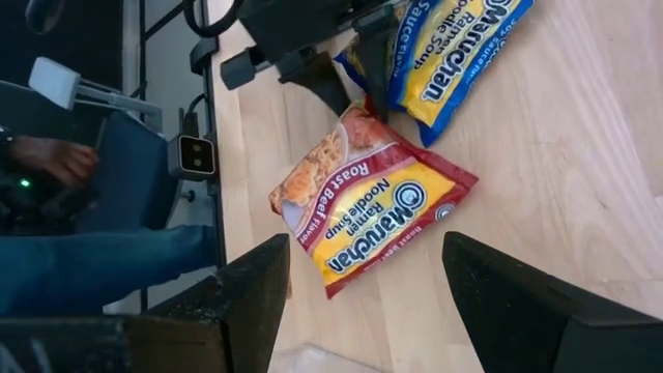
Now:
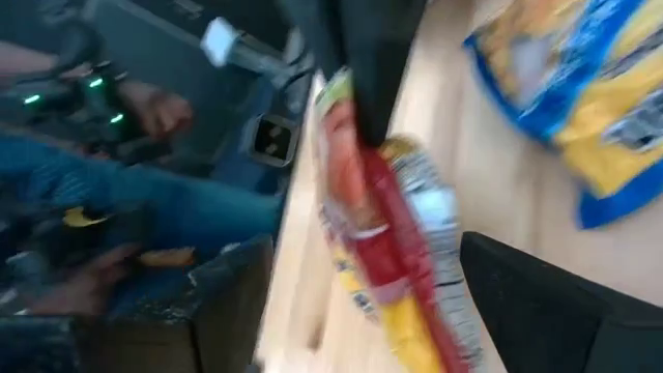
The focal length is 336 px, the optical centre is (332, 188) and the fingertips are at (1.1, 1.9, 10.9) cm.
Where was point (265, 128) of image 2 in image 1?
[189, 145]
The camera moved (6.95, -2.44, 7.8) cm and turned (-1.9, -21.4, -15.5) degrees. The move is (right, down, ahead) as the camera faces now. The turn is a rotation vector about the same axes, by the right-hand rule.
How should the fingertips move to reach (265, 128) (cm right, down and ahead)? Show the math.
Same point in image 1: (189, 145)
Lens distortion: small
With the camera's turn undone = (189, 145) rotated by (1.9, 21.4, 15.5) degrees = (337, 119)
Disparity in x = 337 − 265 = 72 px
Pixels from centre = 337 − 332 = 5 px
Depth = (focal length × move right − pixels from centre × move ahead) / disparity = (336 × 6.95 − 5 × 7.8) / 72 = (2335.2 − 39) / 72 = 2296.2 / 72 = 31.9 cm
Right of the camera = (x − centre x) × depth / focal length = (265 − 332) × 31.9 / 336 = -6.4 cm
Down from the camera = (y − centre y) × depth / focal length = (128 − 188) × 31.9 / 336 = -5.7 cm
From the fingertips = (right, down, depth) − fingertips = (-6.4, -5.7, 31.9) − (1.1, 1.9, 10.9) = (-7.5, -7.6, 21.0) cm
Between the fingers? no
